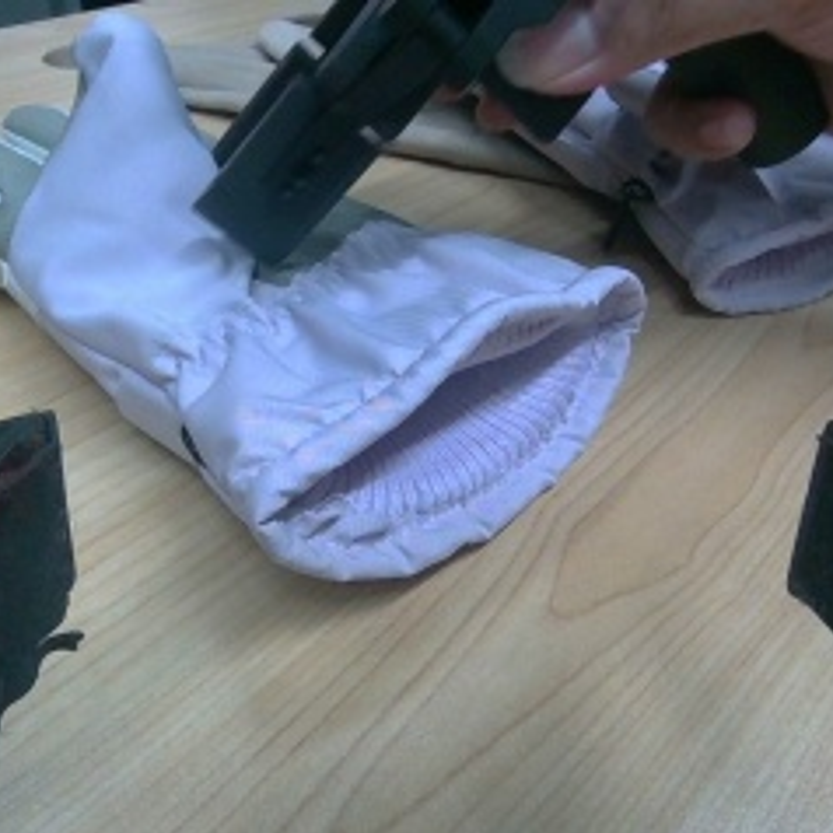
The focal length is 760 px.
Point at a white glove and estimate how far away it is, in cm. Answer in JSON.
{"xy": [379, 393], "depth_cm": 13.9}
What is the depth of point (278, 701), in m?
0.134
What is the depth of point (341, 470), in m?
0.147
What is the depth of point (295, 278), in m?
0.183
